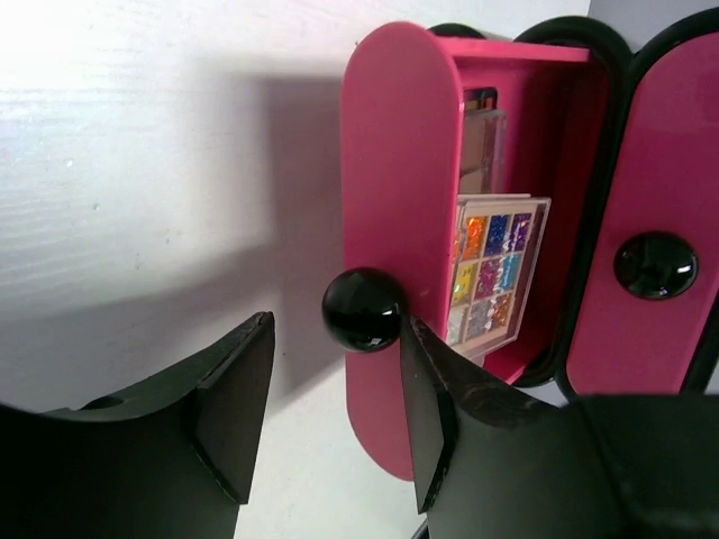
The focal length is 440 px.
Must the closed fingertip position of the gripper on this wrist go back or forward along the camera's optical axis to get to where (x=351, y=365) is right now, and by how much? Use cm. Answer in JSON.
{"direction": "forward", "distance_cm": 4.5}

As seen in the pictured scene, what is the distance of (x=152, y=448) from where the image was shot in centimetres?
6.0

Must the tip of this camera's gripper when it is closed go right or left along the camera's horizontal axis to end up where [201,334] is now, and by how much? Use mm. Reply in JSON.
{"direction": "left", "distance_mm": 61}

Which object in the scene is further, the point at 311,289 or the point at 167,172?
the point at 311,289

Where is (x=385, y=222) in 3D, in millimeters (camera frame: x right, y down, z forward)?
(13, -18, 159)

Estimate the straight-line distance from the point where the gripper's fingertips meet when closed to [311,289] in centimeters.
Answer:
10.1

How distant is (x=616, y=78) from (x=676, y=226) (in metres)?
0.068

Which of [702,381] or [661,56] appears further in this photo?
[702,381]

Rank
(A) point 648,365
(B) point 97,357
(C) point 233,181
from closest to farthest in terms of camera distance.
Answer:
(B) point 97,357, (C) point 233,181, (A) point 648,365

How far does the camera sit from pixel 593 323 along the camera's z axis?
220 mm

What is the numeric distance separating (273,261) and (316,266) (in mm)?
33

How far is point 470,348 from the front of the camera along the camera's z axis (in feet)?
0.658

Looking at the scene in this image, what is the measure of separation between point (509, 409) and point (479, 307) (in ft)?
0.419

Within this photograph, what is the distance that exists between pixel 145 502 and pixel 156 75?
140 mm

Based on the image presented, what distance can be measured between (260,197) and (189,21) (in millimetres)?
74

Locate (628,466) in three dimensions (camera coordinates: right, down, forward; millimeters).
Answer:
(20, 14, 32)

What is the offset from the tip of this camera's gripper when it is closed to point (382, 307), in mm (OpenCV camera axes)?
(16, -5, 4)

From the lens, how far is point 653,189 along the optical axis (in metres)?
0.187

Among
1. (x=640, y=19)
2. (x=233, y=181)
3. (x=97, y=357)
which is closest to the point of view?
(x=97, y=357)

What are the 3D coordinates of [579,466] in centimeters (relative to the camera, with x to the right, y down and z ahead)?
(2.0, 1.7, 3.8)

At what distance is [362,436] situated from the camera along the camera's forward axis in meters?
0.206

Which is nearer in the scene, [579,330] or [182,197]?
[182,197]

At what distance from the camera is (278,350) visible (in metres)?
0.240

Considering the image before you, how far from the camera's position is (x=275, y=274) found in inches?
8.78

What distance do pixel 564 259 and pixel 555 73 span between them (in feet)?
0.310

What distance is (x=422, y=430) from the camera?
0.098m

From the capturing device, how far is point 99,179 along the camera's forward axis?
14.5 cm
